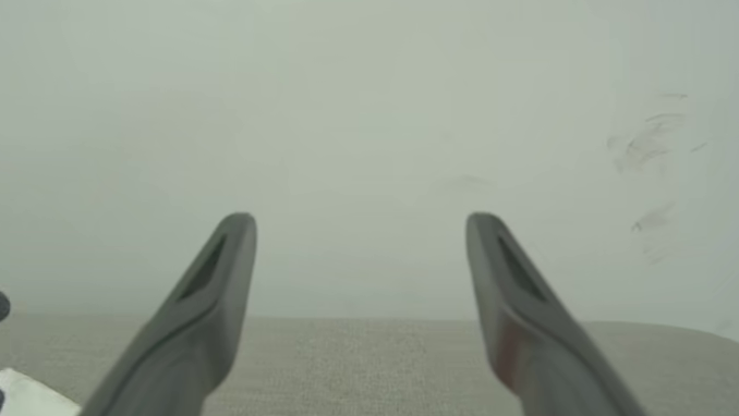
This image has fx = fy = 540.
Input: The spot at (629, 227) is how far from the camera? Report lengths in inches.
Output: 24.4 in.
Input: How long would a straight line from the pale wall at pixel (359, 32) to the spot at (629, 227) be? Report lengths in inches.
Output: 14.9 in.
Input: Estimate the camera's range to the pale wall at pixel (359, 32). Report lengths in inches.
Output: 21.7 in.
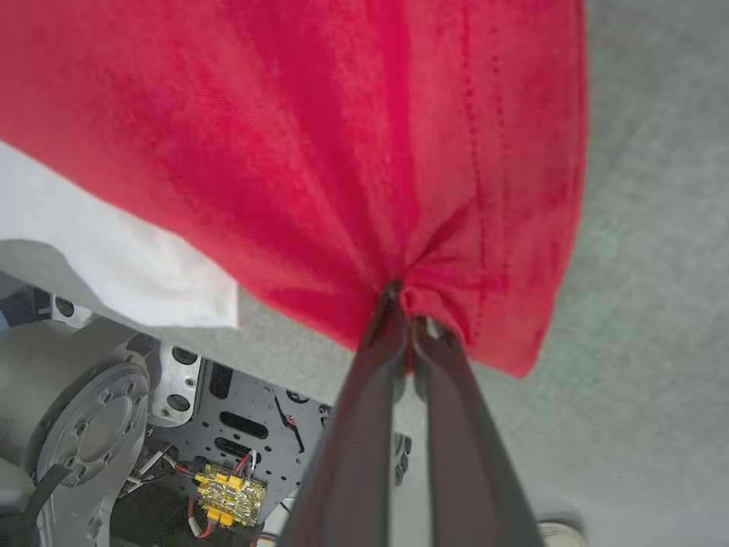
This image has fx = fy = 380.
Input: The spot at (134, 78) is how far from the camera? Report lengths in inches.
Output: 3.9 in.
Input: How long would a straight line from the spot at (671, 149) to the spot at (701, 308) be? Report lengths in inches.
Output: 1.8 in.
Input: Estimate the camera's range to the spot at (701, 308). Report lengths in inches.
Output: 3.4 in.
